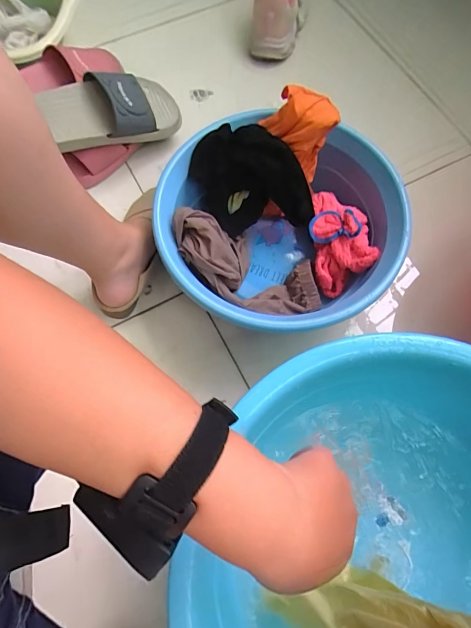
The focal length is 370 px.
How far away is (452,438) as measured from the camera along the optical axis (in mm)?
475

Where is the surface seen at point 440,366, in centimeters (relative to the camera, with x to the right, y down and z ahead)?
(22.0, 5.6, 40.2)

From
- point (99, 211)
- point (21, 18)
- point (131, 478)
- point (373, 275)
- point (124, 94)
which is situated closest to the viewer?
point (131, 478)

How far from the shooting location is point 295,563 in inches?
8.61

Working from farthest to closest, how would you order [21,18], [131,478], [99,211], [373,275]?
[21,18]
[373,275]
[99,211]
[131,478]

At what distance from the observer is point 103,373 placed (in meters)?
0.20

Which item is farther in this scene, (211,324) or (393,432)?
(211,324)

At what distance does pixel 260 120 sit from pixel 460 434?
1.661 feet

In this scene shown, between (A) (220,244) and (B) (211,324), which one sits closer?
(A) (220,244)

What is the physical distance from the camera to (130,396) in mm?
197

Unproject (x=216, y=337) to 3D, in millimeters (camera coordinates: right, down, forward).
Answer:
(-31, 38, 600)

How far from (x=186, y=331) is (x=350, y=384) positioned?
10.74 inches

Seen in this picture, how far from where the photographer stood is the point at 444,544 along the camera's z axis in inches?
18.21

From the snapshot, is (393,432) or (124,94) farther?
(124,94)

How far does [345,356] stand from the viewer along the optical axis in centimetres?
40.5

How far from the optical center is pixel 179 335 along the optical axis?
1.974 ft

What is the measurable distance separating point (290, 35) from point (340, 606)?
915mm

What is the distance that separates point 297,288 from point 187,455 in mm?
411

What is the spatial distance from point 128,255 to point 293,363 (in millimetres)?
278

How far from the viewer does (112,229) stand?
47.8 cm

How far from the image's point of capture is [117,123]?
0.61m

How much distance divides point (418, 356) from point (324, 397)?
4.65 inches

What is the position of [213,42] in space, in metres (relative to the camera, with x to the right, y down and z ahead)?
(-0.057, -0.696, 0.958)
